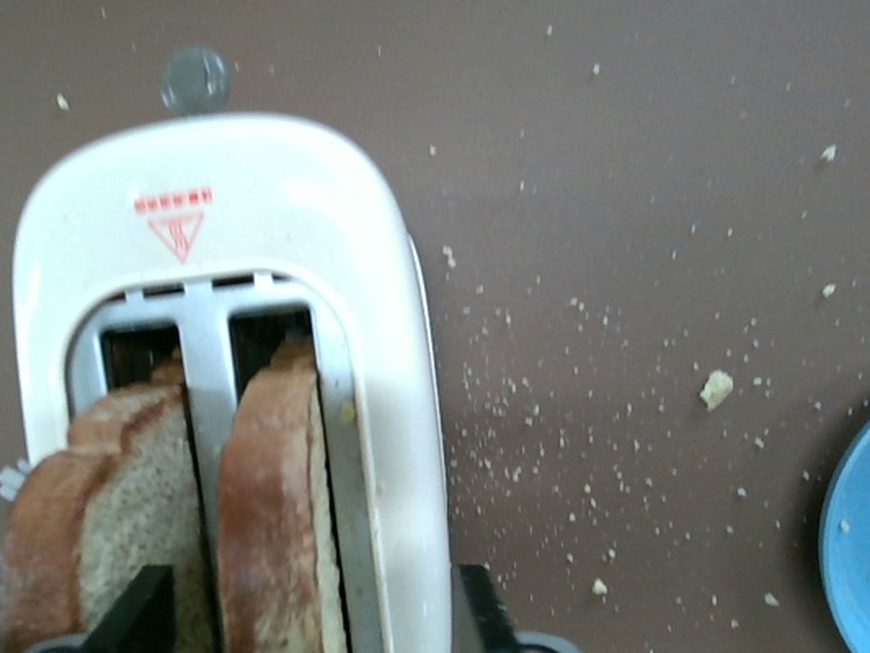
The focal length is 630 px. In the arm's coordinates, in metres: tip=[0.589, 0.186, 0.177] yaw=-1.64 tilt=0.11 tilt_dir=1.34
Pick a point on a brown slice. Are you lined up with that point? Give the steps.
Brown slice: at (286, 539)
Spot straight below the gripper: (315, 590)
Gap right in the image ≈ 0.002 m
Gap up in the image ≈ 0.029 m
Image right, in the arm's axes = (cos(yaw), sin(yaw)) = (cos(-1.64), sin(-1.64)) = (-0.069, -0.998)
Image up, in the arm's axes = (-sin(yaw), cos(yaw)) = (0.998, -0.069)
Move = gap right · image right + gap up · image up = 0.002 · (-0.069, -0.998) + 0.029 · (0.998, -0.069) = (0.029, -0.004) m
New position = tip + move = (0.589, 0.186) + (0.029, -0.004) = (0.618, 0.182) m
Distance to move = √(0.029² + (-0.004)²) = 0.029 m
Lined up (within 0.02 m)? 0.029 ≥ 0.02, so no
